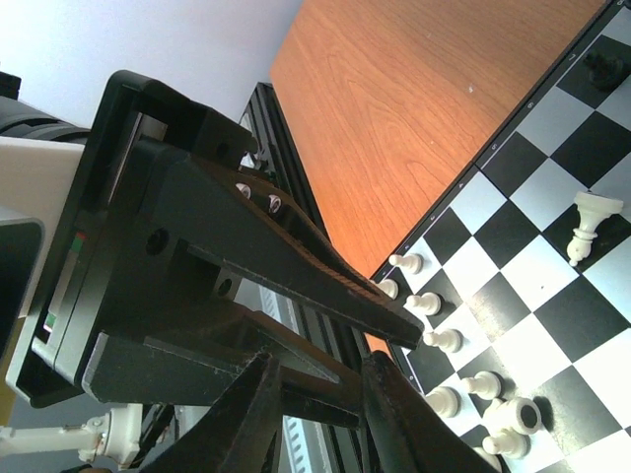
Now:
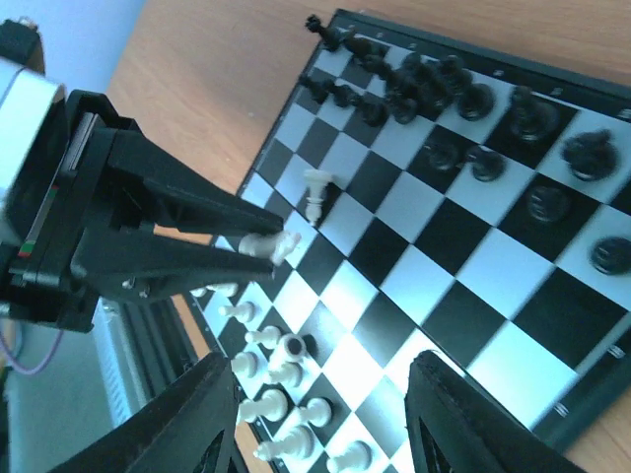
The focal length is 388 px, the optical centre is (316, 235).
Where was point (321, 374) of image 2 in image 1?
[562, 461]
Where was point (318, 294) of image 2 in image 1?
[571, 358]
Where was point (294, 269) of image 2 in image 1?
[531, 312]
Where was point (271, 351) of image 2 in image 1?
[487, 403]
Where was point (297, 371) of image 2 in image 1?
[524, 442]
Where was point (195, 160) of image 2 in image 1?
[386, 135]
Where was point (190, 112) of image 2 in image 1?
[383, 77]
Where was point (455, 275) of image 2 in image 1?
out of view
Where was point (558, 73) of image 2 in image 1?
out of view
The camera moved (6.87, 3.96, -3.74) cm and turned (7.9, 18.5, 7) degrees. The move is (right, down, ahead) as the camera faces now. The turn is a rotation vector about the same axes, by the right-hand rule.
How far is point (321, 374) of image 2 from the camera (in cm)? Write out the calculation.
Match in image 1: (562, 461)
Lens distortion: small
With the camera's turn undone = (562, 461) rotated by (-7.9, -18.5, -7) degrees = (450, 475)
Shift in x = 450 - 321 = 129 px
Pixels from centre = 450 - 316 = 134 px
Depth = (focal length * move right - pixels from centre * move ahead) / shift = (388 * 6.87 - 134 * (-3.74)) / 129 = (2665.56 - (-501.16)) / 129 = 3166.72 / 129 = 24.5 cm
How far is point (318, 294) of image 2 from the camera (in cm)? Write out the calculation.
Match in image 1: (571, 358)
Lens distortion: small
With the camera's turn undone = (571, 358) rotated by (-7.9, -18.5, -7) degrees = (440, 375)
Shift in x = 440 - 318 = 122 px
Pixels from centre = 440 - 316 = 124 px
Depth = (focal length * move right - pixels from centre * move ahead) / shift = (388 * 6.87 - 124 * (-3.74)) / 122 = (2665.56 - (-463.76)) / 122 = 3129.32 / 122 = 25.7 cm
